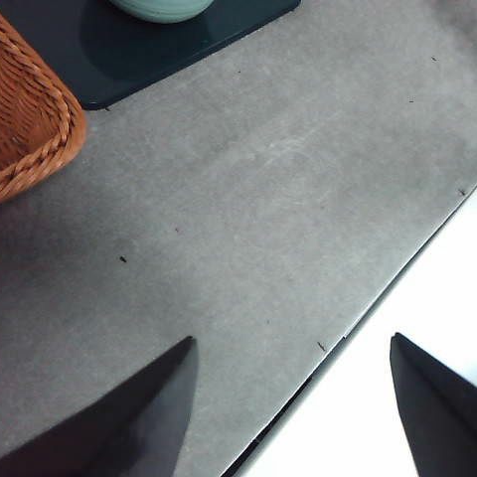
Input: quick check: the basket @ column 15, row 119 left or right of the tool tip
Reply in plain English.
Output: My answer: left.
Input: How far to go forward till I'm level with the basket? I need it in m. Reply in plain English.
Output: The basket: 0.205 m.
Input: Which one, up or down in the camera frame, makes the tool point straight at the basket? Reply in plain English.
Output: Up, as the camera sees it.
